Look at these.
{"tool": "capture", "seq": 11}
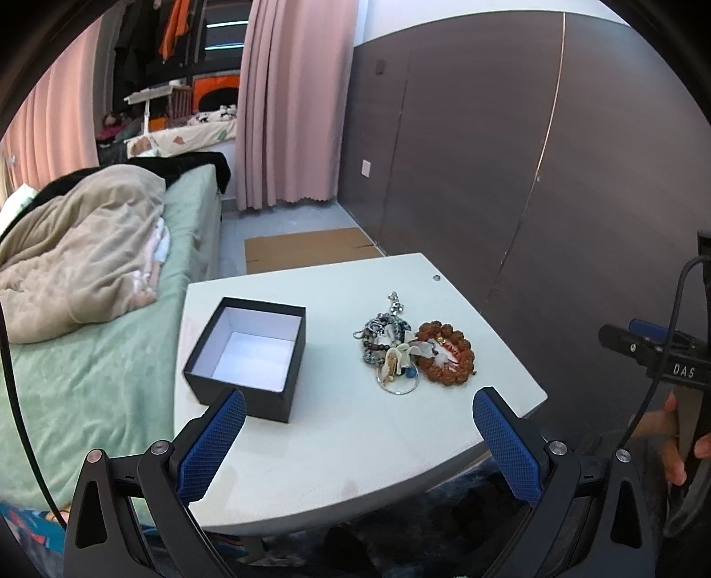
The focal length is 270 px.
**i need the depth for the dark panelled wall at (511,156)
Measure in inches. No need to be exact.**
23

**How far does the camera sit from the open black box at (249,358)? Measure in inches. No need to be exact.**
12

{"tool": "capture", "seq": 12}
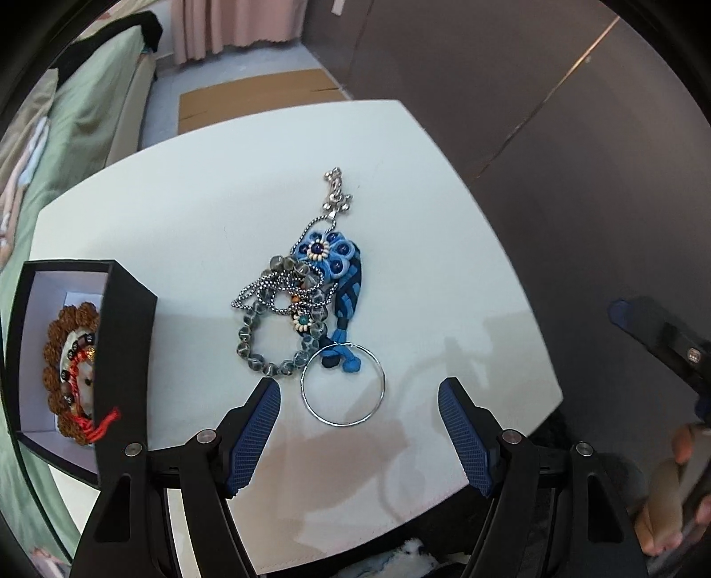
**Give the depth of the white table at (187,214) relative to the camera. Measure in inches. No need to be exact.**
6

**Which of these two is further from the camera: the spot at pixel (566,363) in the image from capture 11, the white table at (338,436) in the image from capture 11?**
spot at pixel (566,363) in the image from capture 11

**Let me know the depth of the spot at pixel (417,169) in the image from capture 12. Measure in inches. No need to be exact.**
9

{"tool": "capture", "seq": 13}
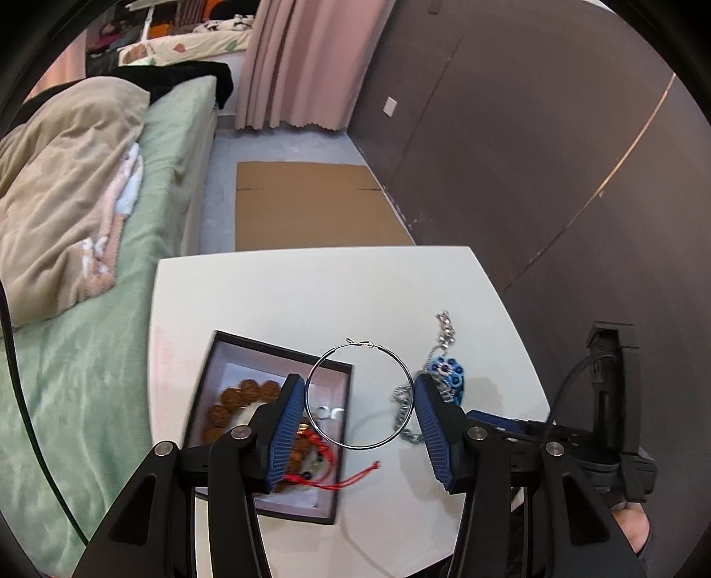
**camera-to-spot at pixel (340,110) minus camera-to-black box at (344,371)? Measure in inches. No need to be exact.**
43

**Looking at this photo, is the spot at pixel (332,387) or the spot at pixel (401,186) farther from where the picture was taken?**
spot at pixel (401,186)

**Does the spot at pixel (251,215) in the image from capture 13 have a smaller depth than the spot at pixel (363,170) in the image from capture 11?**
Yes.

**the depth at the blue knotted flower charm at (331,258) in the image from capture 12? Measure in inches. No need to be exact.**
6

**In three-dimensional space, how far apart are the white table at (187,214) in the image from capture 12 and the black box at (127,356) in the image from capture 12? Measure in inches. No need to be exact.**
4

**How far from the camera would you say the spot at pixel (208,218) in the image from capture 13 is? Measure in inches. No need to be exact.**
34

